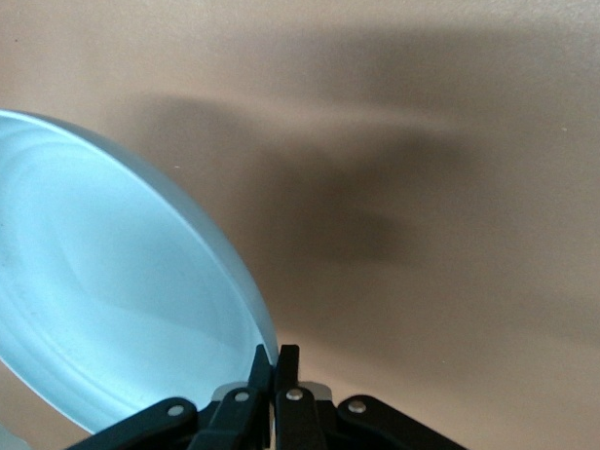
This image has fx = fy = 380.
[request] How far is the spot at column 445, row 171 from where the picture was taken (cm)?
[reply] 20.2 centimetres.
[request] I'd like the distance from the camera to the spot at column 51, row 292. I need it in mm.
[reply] 196 millimetres.
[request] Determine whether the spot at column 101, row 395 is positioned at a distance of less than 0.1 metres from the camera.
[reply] No.
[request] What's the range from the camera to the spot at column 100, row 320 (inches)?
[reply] 7.9 inches.
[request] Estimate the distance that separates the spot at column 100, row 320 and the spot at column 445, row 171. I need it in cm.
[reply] 20.1 centimetres.
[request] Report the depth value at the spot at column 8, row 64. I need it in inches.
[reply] 13.1 inches.
